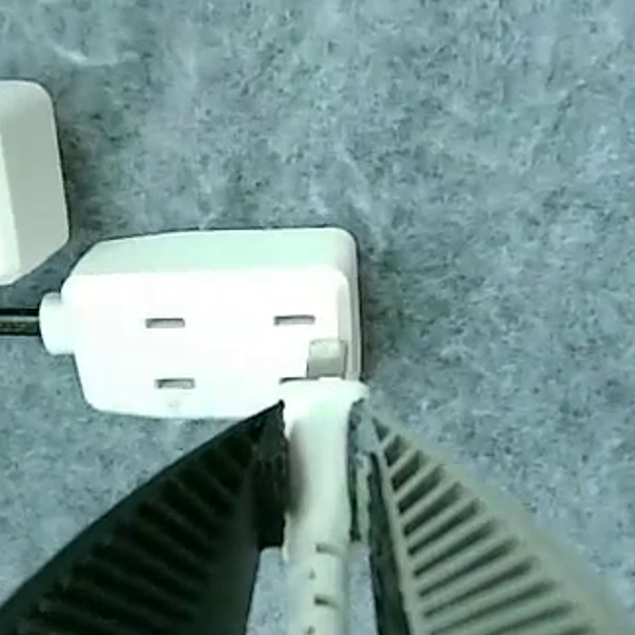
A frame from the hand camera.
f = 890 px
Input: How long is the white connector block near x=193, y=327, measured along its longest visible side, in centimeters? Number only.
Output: 5.9
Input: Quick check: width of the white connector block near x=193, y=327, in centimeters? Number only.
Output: 3.3
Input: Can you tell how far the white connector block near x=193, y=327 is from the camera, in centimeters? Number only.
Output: 15.0
